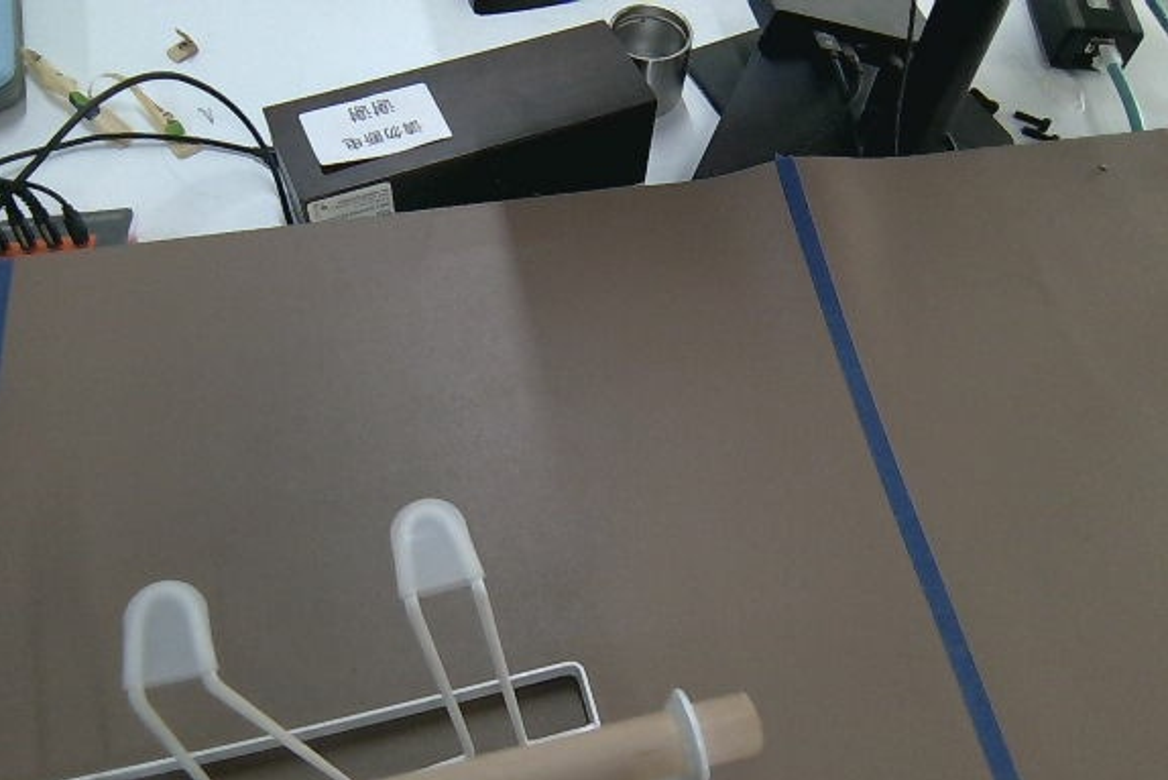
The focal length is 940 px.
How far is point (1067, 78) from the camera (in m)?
0.689
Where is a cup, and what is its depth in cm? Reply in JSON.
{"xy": [654, 35], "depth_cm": 62.0}
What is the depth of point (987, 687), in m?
0.381
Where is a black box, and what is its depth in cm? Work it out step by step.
Pixel: (548, 113)
Endpoints: (288, 186), (650, 93)
Size in the image = √((650 − 288)² + (186 − 93)²) = 374 px
Real size ≈ 22.5 cm
Depth = focal length × real size / size in the image = 940 × 22.5 / 374 = 56.6 cm
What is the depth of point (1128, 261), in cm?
48.2
